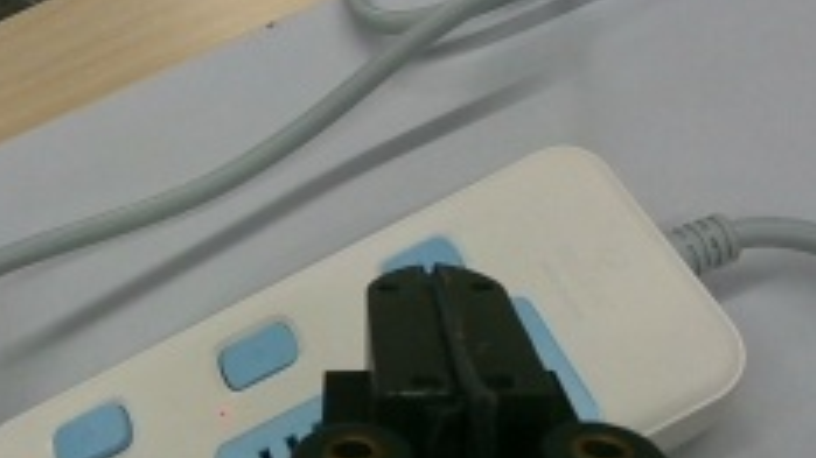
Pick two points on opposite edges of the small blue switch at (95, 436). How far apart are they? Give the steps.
Actual size ~ 1.8 cm
Opposite edges: (56, 456), (128, 420)
Size in the image = sqrt((128 - 56)**2 + (456 - 420)**2) = 80 px
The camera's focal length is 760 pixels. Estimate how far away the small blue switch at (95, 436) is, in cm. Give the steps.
Distance = focal length * actual size / size in the image = 760 * 1.8 / 80 = 17.1 cm
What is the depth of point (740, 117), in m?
0.21
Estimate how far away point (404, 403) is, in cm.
8.0
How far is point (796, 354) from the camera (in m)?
0.18
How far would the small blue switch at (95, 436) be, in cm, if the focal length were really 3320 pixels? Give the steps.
Distance = focal length * actual size / size in the image = 3320 * 1.8 / 80 = 74.7 cm
